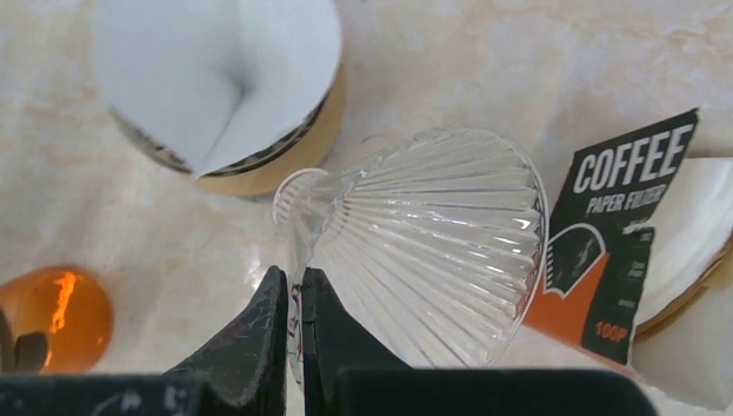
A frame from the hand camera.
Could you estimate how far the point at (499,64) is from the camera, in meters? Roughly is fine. 0.40 m.
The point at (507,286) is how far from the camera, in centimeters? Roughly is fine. 21 cm.
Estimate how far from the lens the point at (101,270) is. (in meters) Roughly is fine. 0.38 m.
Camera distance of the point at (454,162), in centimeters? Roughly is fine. 21 cm.
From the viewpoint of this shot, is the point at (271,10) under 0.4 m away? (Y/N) Y.
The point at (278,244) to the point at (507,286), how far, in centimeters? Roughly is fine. 21 cm.
